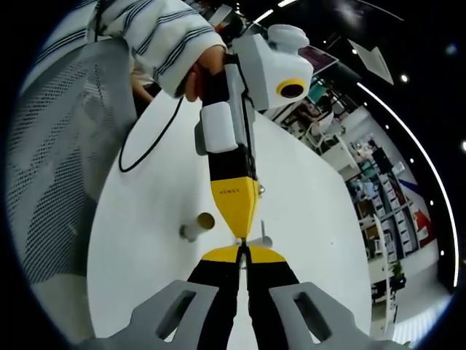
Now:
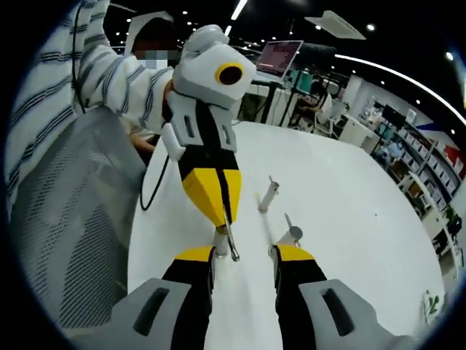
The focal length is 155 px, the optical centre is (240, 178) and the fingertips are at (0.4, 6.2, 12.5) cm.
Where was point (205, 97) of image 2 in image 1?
[254, 92]
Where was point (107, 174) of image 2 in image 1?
[93, 108]
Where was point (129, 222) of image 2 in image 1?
[102, 175]
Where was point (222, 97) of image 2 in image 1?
[264, 101]
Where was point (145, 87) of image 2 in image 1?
[177, 36]
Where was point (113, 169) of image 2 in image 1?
[101, 105]
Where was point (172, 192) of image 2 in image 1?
[157, 162]
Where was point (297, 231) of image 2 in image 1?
[268, 241]
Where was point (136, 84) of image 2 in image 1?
[167, 28]
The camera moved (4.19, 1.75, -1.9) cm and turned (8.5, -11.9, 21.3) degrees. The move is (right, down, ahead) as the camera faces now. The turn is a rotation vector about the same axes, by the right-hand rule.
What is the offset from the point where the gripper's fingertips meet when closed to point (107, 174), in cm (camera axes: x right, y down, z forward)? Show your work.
Match in image 1: (93, 108)
Lens distortion: too large to triangulate
Depth by eye ~ 18.4 cm
Right of the camera ~ -21.7 cm
Down from the camera ~ -0.6 cm
Offset = (right, down, depth) - fingertips = (-21.7, -0.6, 18.4) - (0.4, 6.2, 12.5) = (-22.1, -6.8, 5.9) cm
Between the fingers? no
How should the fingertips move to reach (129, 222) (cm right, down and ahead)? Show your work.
Match in image 1: (102, 175)
Lens distortion: too large to triangulate
Depth by eye ~ 21.0 cm
Right of the camera ~ -19.0 cm
Down from the camera ~ 7.5 cm
Offset = (right, down, depth) - fingertips = (-19.0, 7.5, 21.0) - (0.4, 6.2, 12.5) = (-19.4, 1.3, 8.5) cm
Between the fingers? no
